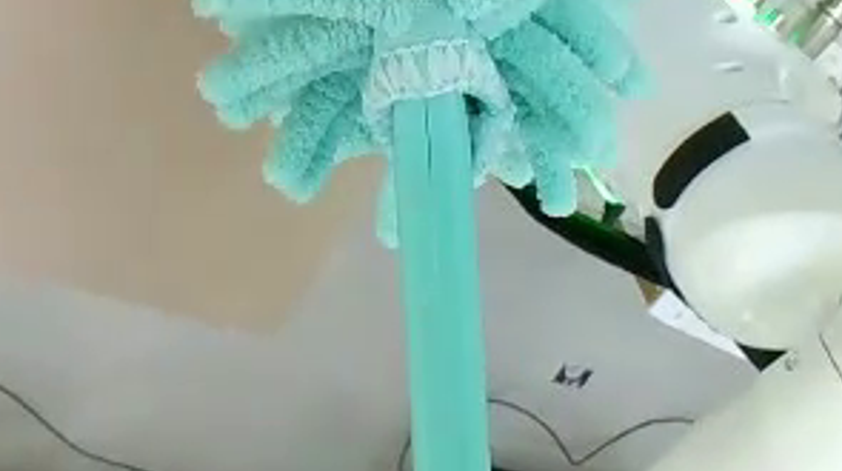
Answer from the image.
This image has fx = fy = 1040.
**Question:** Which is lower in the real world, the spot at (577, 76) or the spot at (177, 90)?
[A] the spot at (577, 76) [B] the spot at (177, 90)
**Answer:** [B]

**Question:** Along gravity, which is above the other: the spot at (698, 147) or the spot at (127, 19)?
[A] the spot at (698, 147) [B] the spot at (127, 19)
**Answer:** [A]

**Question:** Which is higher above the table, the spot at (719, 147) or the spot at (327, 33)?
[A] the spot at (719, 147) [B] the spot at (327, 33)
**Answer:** [B]

